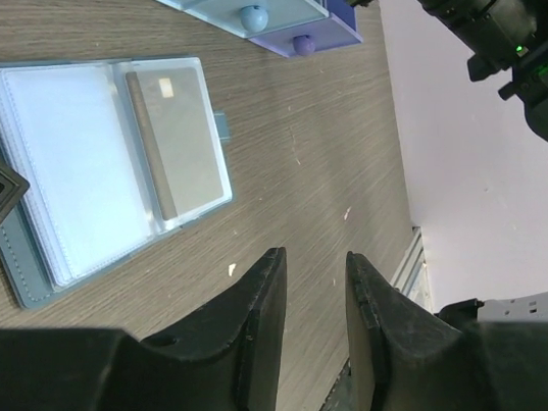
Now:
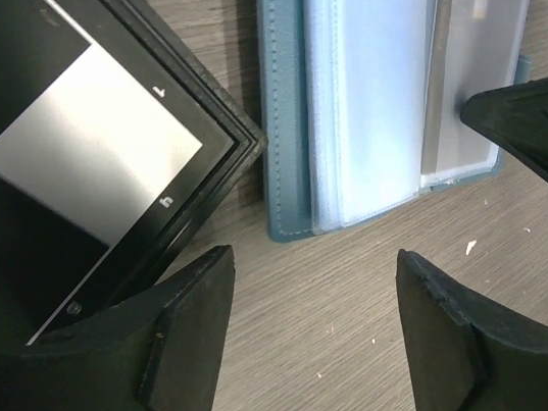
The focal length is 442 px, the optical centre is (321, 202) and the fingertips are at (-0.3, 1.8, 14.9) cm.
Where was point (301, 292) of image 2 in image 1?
[82, 320]
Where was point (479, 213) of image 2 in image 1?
[231, 241]
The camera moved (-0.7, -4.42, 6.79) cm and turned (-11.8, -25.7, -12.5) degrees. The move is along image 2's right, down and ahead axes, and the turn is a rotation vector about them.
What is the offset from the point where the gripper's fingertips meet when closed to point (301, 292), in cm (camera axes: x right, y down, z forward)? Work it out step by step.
In image 1: (82, 320)
Lens distortion: small
With the camera's turn undone = (82, 320) rotated by (11.8, 25.7, 12.5) degrees = (295, 191)
Parallax in y = 191 - 292 = -101 px
Pixels from centre = 191 - 202 = -11 px
Depth = (focal length * move down - pixels from centre * move ahead) / parallax = (442 * (-4.42) - (-11) * 6.79) / (-101) = (-1953.64 - (-74.69)) / (-101) = -1878.95 / (-101) = 18.6 cm
Right of the camera = (x - centre x) * depth / focal length = (301 - 321) * 18.6 / 442 = -0.8 cm
Down from the camera = (y - centre y) * depth / focal length = (292 - 202) * 18.6 / 442 = 3.8 cm
From the fingertips = (right, down, depth) - fingertips = (-0.8, 3.8, 18.6) - (-0.3, 1.8, 14.9) = (-0.5, 2.0, 3.7) cm
Between the fingers? no
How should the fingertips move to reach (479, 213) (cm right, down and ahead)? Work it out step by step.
In image 1: (231, 241)
Lens distortion: small
With the camera's turn undone = (231, 241) rotated by (11.8, 25.7, 12.5) degrees = (436, 150)
Parallax in y = 150 - 213 = -63 px
Pixels from centre = 150 - 202 = -52 px
Depth = (focal length * move down - pixels from centre * move ahead) / parallax = (442 * (-4.42) - (-52) * 6.79) / (-63) = (-1953.64 - (-353.08)) / (-63) = -1600.56 / (-63) = 25.4 cm
Right of the camera = (x - centre x) * depth / focal length = (479 - 321) * 25.4 / 442 = 9.1 cm
Down from the camera = (y - centre y) * depth / focal length = (213 - 202) * 25.4 / 442 = 0.6 cm
From the fingertips = (right, down, depth) - fingertips = (9.1, 0.6, 25.4) - (-0.3, 1.8, 14.9) = (9.4, -1.2, 10.5) cm
Between the fingers? no
